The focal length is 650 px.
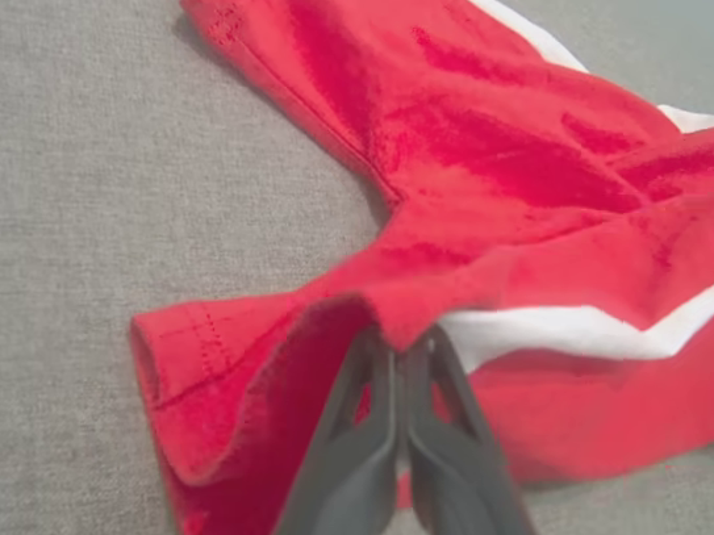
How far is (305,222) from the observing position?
210 mm

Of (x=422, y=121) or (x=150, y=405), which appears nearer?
(x=150, y=405)

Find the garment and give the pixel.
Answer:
(571, 238)

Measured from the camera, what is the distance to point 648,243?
191 millimetres

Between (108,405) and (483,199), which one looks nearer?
(108,405)

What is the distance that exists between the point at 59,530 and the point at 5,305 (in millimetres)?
55

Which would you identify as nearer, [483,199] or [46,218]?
[46,218]

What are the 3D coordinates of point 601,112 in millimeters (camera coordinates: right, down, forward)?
(109, -69, 281)

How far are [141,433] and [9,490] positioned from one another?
0.029 m

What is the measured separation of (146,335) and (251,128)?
0.278 feet

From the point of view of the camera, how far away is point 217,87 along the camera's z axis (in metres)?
0.223

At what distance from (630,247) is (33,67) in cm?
18.6

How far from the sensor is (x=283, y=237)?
8.05 inches

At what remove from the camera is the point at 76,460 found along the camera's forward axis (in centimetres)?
15.4

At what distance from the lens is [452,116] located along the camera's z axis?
0.237 meters

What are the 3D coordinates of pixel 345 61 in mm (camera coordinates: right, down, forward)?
(-5, -75, 237)

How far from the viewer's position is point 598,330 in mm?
163

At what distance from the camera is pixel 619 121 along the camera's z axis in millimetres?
284
